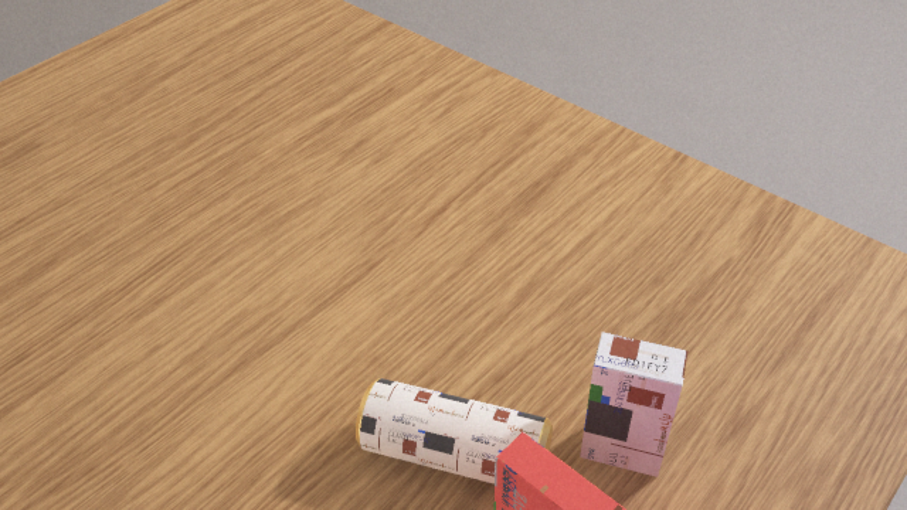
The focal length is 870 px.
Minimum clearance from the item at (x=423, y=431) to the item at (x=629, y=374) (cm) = 2
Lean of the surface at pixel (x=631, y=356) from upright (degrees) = 90
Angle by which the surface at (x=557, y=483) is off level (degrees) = 0
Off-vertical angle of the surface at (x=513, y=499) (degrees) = 0
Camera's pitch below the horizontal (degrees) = 45
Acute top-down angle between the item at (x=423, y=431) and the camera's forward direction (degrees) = 71
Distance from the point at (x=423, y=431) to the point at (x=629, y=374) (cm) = 15
